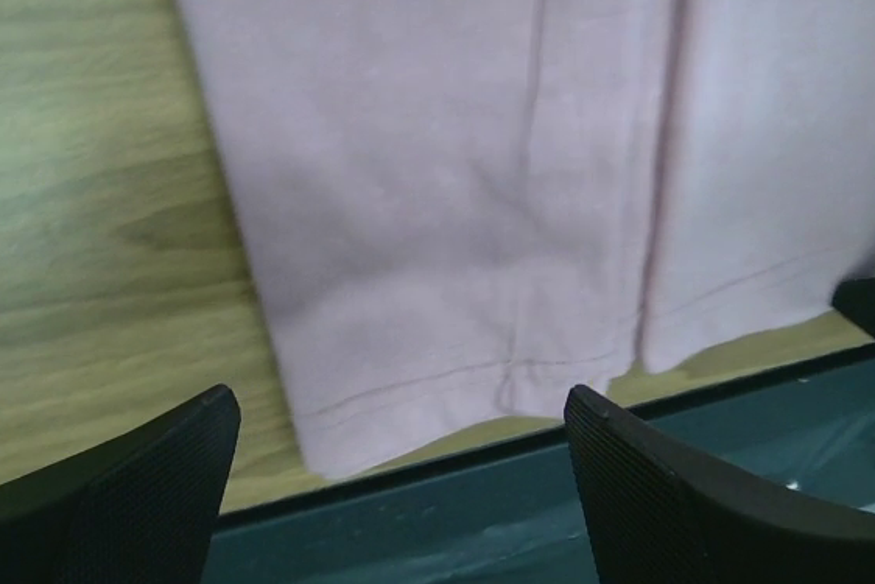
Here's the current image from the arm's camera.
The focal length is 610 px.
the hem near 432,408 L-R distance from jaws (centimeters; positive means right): 1.0
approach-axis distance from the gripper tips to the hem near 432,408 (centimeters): 3.7
